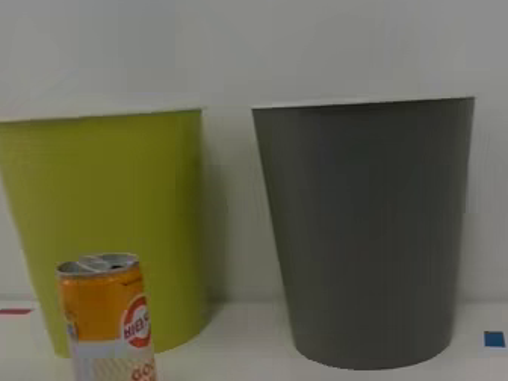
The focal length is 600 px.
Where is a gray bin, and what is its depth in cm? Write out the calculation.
Location: (368, 226)
Opposite edges: (363, 102), (376, 368)
Apparent span = √((376 − 363)² + (368 − 102)²) = 266 px
True span ≈ 22.6 cm
Distance from the camera = focal length × true span ÷ apparent span = 600 × 22.6 ÷ 266 = 51.0 cm
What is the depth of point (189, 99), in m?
0.654
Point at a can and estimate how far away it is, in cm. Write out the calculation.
Location: (106, 316)
Opposite edges: (73, 361), (152, 347)
Apparent span = √((152 − 73)² + (361 − 347)²) = 80 px
True span ≈ 5.0 cm
Distance from the camera = focal length × true span ÷ apparent span = 600 × 5.0 ÷ 80 = 37.5 cm
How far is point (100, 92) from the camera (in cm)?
66.2
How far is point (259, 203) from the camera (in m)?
0.684
